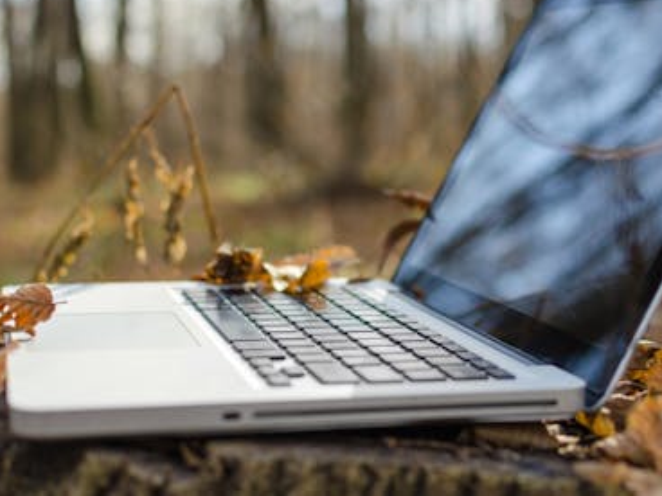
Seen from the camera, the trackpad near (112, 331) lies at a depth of 744 mm.
